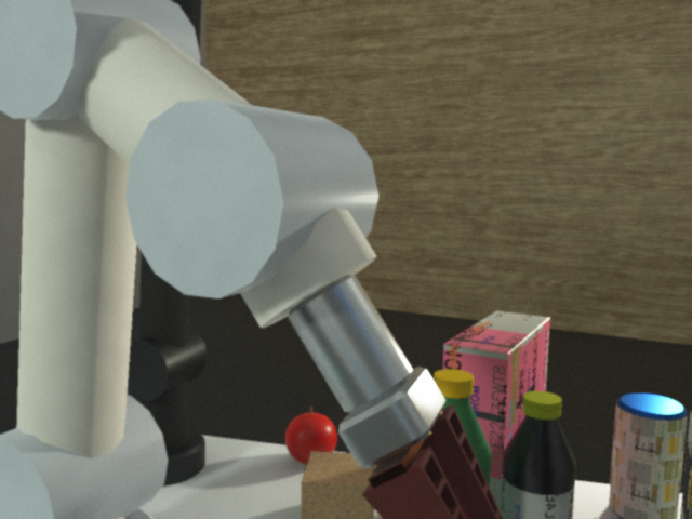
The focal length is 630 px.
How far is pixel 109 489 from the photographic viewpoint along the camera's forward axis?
0.504 m

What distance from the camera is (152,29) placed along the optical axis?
1.438ft

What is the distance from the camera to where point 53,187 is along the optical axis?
17.54 inches

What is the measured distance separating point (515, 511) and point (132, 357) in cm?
43.0

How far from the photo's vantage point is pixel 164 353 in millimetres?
691

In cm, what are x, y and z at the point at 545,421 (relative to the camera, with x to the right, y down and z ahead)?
(16.1, 13.0, 50.7)

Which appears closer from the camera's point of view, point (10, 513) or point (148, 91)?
point (148, 91)

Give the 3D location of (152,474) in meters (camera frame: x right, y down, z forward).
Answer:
(-0.168, 0.187, 0.548)

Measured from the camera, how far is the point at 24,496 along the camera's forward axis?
472 millimetres

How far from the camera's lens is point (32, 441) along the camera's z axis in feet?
1.577

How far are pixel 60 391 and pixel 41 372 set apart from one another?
20 mm

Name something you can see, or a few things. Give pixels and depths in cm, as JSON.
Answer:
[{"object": "bottle", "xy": [539, 464], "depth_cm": 49.9}, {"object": "box", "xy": [334, 488], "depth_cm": 60.6}, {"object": "can", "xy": [647, 457], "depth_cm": 62.7}]

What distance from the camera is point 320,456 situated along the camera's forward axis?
660 mm

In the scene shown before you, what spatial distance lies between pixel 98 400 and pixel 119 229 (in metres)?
0.136

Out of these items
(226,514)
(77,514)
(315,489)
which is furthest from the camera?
(226,514)

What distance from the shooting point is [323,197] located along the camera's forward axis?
1.159 ft

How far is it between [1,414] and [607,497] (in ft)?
8.236

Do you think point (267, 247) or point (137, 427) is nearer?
point (267, 247)
